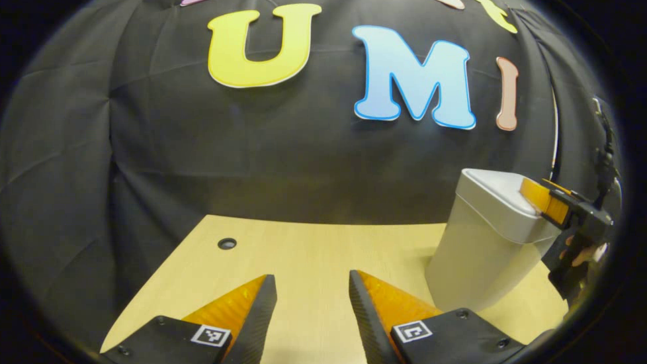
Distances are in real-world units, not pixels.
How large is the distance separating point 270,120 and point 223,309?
490 millimetres

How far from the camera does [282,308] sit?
335 mm

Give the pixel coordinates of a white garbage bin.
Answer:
(484, 250)

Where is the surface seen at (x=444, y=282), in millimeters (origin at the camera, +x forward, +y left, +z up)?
(305, -229, -210)

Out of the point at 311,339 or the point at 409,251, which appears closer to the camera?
the point at 311,339

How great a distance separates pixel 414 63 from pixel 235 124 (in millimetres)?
496

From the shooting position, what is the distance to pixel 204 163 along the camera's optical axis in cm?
54.6

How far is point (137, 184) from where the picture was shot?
23.11 inches

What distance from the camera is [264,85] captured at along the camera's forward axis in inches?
17.78

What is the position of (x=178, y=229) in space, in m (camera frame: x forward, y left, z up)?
(0.664, 0.562, -0.212)

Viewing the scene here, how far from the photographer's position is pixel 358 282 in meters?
0.120

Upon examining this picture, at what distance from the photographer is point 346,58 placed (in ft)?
1.396

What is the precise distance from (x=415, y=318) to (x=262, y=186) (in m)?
0.549

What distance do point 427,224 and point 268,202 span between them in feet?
1.655

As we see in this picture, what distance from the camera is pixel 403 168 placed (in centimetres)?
53.9

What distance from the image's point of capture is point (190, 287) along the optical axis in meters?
0.339

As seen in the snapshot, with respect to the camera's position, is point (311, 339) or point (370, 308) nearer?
point (370, 308)

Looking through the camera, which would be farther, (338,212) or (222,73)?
(338,212)

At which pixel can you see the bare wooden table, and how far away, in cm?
(308, 250), 51.2 cm
